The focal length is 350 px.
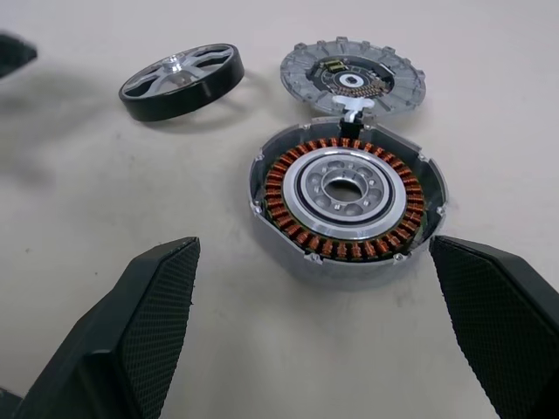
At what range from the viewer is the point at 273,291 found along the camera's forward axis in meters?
0.159

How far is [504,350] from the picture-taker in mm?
69

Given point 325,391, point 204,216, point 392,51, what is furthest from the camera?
point 392,51

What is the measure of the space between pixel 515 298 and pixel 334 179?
0.371 ft

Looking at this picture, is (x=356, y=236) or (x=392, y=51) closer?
(x=356, y=236)

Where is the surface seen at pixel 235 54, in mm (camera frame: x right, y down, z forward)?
(-26, -100, 220)

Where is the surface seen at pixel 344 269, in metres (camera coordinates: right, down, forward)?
(0.028, 0.025, 0.141)

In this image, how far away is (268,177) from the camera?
175 mm

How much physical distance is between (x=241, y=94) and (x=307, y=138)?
0.079 meters

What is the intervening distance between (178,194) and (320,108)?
0.306ft

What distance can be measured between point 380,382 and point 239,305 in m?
0.065

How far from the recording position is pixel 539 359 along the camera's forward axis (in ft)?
0.201

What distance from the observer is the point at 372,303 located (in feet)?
0.505

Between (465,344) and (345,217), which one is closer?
(465,344)

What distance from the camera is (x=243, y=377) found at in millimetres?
134

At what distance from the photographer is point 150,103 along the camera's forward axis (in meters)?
0.200

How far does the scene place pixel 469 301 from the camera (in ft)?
0.271

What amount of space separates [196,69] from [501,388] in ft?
0.720

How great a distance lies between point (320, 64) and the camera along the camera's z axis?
23.3 centimetres

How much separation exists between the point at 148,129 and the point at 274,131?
83 millimetres

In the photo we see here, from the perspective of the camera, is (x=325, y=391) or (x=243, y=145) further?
(x=243, y=145)

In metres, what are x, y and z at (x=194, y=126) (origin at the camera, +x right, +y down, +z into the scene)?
(-0.054, -0.055, 0.228)

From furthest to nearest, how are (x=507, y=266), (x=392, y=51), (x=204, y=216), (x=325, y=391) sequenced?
(x=392, y=51)
(x=204, y=216)
(x=325, y=391)
(x=507, y=266)
